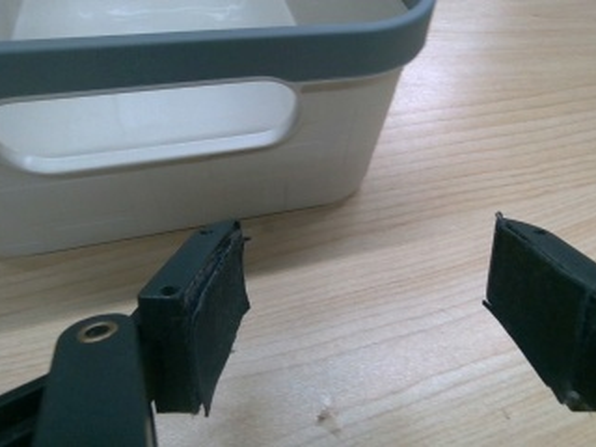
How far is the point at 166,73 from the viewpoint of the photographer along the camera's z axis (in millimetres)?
110

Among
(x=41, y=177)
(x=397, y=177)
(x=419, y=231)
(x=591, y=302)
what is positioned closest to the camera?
(x=591, y=302)

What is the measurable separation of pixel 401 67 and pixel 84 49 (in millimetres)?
95

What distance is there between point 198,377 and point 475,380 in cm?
11.5

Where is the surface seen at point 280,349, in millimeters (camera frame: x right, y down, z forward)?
(-6, 47, 151)

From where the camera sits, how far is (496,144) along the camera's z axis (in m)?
0.225

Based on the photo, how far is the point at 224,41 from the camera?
4.22 inches

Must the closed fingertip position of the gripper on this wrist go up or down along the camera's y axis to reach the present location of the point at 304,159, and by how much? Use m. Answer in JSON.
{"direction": "up", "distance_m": 0.033}

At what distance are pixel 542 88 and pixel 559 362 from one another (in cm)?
25.3

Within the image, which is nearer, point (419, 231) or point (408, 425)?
point (408, 425)

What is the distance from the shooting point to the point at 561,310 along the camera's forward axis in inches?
2.81

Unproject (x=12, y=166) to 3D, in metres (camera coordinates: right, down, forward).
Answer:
(-0.086, -0.017, 0.127)

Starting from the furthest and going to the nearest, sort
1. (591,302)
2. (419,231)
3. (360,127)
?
(419,231) > (360,127) > (591,302)

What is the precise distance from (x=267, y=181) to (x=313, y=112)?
0.125ft

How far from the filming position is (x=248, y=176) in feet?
0.519

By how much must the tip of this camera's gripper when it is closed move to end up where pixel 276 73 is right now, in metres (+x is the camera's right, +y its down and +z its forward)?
(-0.024, -0.051, 0.005)

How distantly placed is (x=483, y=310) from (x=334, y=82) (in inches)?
4.30

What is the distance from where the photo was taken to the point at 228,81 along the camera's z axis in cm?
11.6

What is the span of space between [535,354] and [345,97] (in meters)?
0.094

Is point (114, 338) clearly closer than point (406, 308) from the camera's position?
Yes

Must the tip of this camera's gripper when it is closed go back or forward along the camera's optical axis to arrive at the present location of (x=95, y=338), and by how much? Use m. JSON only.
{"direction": "back", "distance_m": 0.045}

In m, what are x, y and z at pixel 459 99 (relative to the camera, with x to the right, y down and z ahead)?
(0.102, -0.078, 0.249)

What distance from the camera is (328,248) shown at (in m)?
0.178

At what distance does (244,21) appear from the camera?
290 millimetres

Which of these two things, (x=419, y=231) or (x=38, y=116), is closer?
(x=419, y=231)

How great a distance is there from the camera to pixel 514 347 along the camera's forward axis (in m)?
0.153

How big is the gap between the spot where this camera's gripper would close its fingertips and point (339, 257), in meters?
0.063
